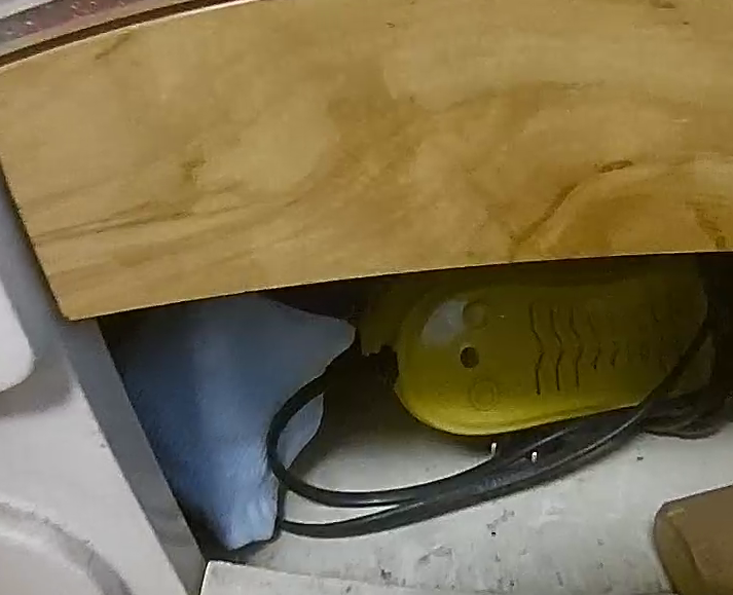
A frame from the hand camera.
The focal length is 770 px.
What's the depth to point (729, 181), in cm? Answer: 11.1 centimetres
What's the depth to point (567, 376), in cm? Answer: 21.5 centimetres
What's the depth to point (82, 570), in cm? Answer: 16.0 centimetres
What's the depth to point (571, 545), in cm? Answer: 21.0 centimetres
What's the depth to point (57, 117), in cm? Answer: 10.9 centimetres
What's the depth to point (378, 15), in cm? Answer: 10.1 centimetres
